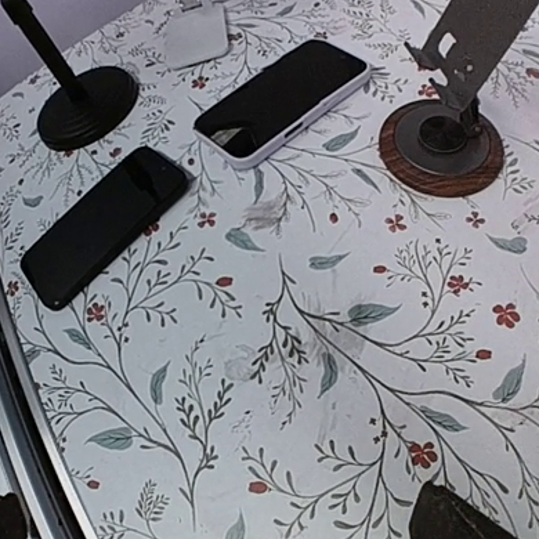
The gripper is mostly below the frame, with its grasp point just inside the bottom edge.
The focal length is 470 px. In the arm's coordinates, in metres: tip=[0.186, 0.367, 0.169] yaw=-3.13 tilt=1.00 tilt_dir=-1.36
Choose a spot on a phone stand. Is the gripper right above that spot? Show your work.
Phone stand: pixel (440, 147)
Where the gripper would land: (307, 523)
Gap right in the picture ≈ 0.123 m
Gap up in the picture ≈ 0.222 m
Picture right, in the arm's axes = (cos(yaw), sin(yaw)) = (cos(-3.13), sin(-3.13)) = (-1.000, -0.012)
Picture up, in the arm's axes = (-sin(yaw), cos(yaw)) = (0.012, -1.000)
Move = gap right × picture right + gap up × picture up = 0.123 × (-1.000, -0.012) + 0.222 × (0.012, -1.000) = (-0.120, -0.223) m
New position = tip + move = (0.186, 0.367) + (-0.120, -0.223) = (0.066, 0.144) m
Distance to move = √((-0.120)² + (-0.223)²) = 0.253 m
Lined up (within 0.02 m)? 0.253 ≥ 0.02, so no
